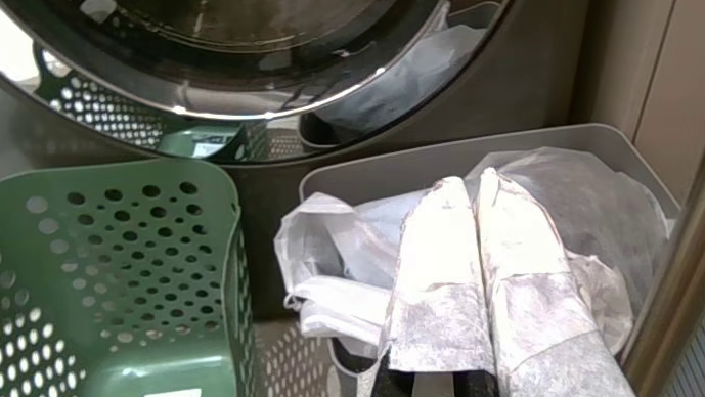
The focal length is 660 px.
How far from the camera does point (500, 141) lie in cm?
71.0

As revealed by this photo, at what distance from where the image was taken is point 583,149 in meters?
0.72

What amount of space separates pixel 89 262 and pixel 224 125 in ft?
0.82

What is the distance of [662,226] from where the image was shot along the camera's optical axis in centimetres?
61.3

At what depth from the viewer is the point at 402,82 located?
65.1cm

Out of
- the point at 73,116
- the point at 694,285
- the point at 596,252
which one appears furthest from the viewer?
the point at 73,116

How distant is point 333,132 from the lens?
690 mm

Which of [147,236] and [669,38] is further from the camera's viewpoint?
[147,236]

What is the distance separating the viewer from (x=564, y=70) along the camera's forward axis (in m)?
0.68

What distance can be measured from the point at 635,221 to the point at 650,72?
15.7cm

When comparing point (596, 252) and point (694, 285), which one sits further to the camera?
point (596, 252)

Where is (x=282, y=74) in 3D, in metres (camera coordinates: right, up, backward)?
(-0.065, 0.120, -0.652)

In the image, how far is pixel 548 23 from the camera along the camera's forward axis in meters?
0.64

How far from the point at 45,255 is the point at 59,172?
109mm

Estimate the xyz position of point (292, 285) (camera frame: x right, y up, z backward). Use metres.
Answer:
(-0.051, -0.076, -0.582)

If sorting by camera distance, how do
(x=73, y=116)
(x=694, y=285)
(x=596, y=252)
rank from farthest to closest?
(x=73, y=116) > (x=596, y=252) > (x=694, y=285)

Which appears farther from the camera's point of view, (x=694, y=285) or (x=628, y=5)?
(x=628, y=5)

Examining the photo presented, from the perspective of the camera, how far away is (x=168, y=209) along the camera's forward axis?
74.0cm

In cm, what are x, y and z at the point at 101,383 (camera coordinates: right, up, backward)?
(-31.2, -23.3, -85.7)

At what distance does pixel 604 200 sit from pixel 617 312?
127 mm

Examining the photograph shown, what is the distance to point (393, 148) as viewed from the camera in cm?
71.5

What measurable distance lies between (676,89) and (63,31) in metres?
0.58

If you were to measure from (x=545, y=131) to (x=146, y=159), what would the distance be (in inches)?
16.74
